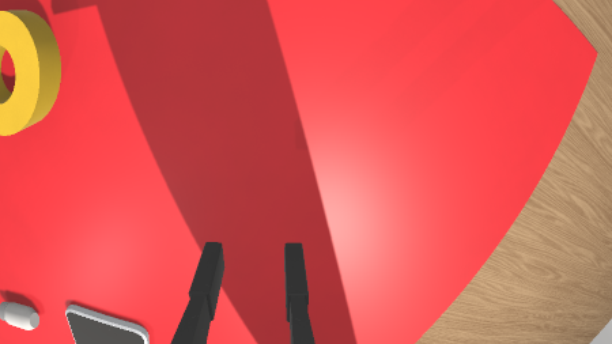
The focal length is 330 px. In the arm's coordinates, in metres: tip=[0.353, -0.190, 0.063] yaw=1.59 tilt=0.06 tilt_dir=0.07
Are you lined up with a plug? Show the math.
Plug: at (18, 316)
Going straight down, the gripper lands at: (258, 208)
Offset right in the picture ≈ -0.213 m
Offset up in the picture ≈ -0.106 m
Picture right, in the arm's axes = (cos(yaw), sin(yaw)) = (cos(1.59), sin(1.59)) = (-0.019, 1.000)
Picture up, in the arm's axes = (-sin(yaw), cos(yaw)) = (-1.000, -0.019)
Move = offset right * picture right + offset up * picture up = -0.213 * (-0.019, 1.000) + (-0.106) * (-1.000, -0.019) = (0.110, -0.211) m
Goal = tip + move = (0.353, -0.190) + (0.110, -0.211) = (0.463, -0.401) m
Distance to move = sqrt(0.110^2 + (-0.211)^2) = 0.238 m
Lined up (within 0.02 m)? 0.238 >= 0.02, so no
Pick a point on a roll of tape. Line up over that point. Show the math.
Roll of tape: at (31, 71)
Going straight down, the gripper lands at: (258, 208)
Offset right in the picture ≈ -0.109 m
Offset up in the picture ≈ 0.083 m
Picture right, in the arm's axes = (cos(yaw), sin(yaw)) = (cos(1.59), sin(1.59)) = (-0.019, 1.000)
Picture up, in the arm's axes = (-sin(yaw), cos(yaw)) = (-1.000, -0.019)
Move = offset right * picture right + offset up * picture up = -0.109 * (-0.019, 1.000) + 0.083 * (-1.000, -0.019) = (-0.081, -0.111) m
Goal = tip + move = (0.353, -0.190) + (-0.081, -0.111) = (0.272, -0.301) m
Distance to move = sqrt((-0.081)^2 + (-0.111)^2) = 0.137 m
Lined up to begin with (within 0.02 m)? 0.137 >= 0.02, so no
